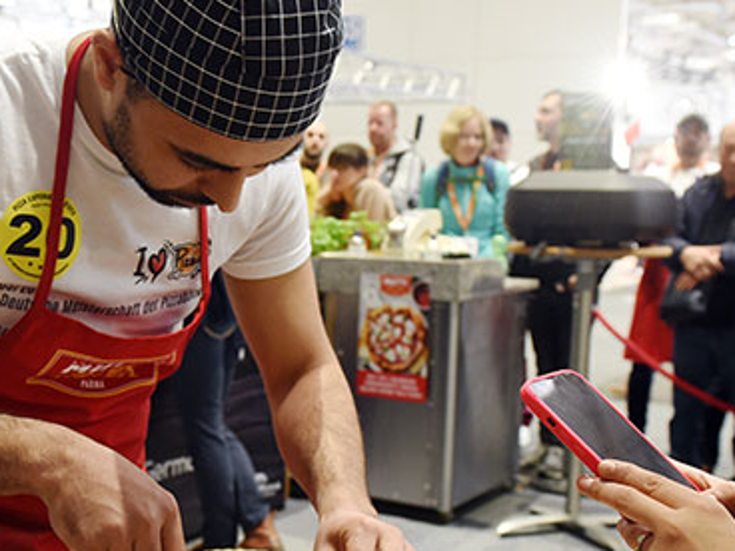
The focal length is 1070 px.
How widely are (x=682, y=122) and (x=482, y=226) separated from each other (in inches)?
65.2

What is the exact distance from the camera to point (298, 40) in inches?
46.8

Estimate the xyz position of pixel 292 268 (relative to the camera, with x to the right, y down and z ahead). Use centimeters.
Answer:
(-12, -1, 165)

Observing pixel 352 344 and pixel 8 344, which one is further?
pixel 352 344

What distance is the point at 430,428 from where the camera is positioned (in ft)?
14.8

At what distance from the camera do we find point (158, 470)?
406cm

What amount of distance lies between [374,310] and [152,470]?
117cm

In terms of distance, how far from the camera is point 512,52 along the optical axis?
12.7m

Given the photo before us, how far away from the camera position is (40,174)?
1339 mm

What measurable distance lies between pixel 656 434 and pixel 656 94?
17.1 meters

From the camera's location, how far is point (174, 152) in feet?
4.17

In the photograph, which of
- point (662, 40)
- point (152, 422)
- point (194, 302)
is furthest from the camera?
point (662, 40)

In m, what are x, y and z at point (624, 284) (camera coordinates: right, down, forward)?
(3.63, 0.13, 15.08)

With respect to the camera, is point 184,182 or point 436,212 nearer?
point 184,182

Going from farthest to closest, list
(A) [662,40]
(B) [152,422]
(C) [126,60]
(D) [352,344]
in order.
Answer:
1. (A) [662,40]
2. (D) [352,344]
3. (B) [152,422]
4. (C) [126,60]

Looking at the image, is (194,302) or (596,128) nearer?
(194,302)

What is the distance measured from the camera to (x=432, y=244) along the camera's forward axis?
189 inches

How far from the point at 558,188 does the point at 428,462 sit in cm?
132

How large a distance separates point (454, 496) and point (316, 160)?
2208mm

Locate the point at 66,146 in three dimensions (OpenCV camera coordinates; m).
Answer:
(-0.38, -0.16, 1.35)

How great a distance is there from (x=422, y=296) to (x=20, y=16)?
9840 millimetres

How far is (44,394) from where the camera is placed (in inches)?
54.2

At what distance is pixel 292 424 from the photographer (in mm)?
1621
